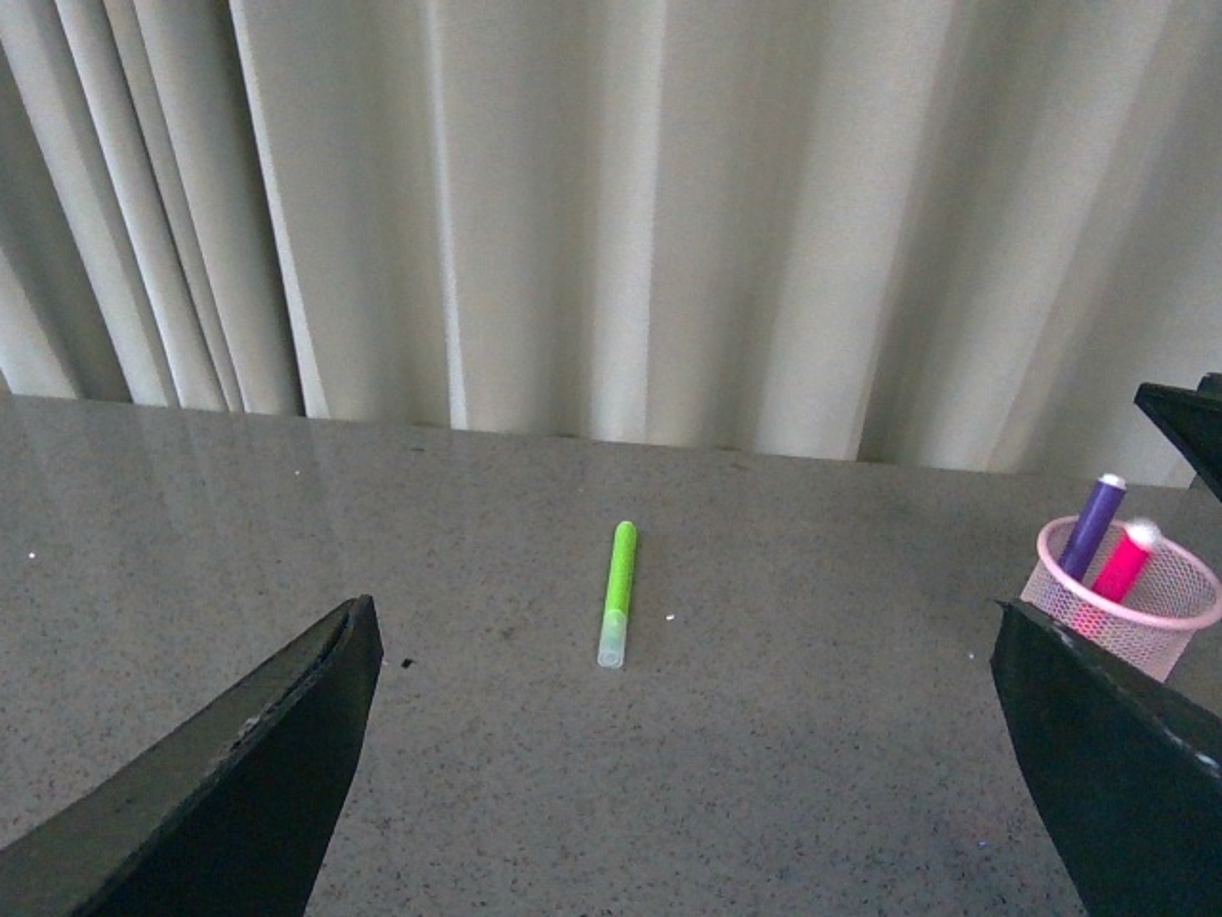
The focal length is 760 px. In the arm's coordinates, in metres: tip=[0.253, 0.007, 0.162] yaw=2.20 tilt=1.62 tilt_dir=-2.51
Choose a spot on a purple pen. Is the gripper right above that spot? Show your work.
Purple pen: at (1100, 507)
Going straight down, the gripper lands: below the image
Error right in the image ≈ 0.264 m
Error up in the image ≈ 0.276 m
Image right, in the arm's axes = (cos(yaw), sin(yaw)) = (cos(2.20), sin(2.20)) = (-0.589, 0.808)
Image up, in the arm's axes = (-sin(yaw), cos(yaw)) = (-0.808, -0.589)
Move = error right · image right + error up · image up = 0.264 · (-0.589, 0.808) + 0.276 · (-0.808, -0.589) = (-0.379, 0.051) m
Target = tip + move = (0.253, 0.007) + (-0.379, 0.051) = (-0.126, 0.058) m
Distance to move = √((-0.379)² + 0.051²) = 0.382 m
Lined up (within 0.02 m)? 0.382 ≥ 0.02, so no
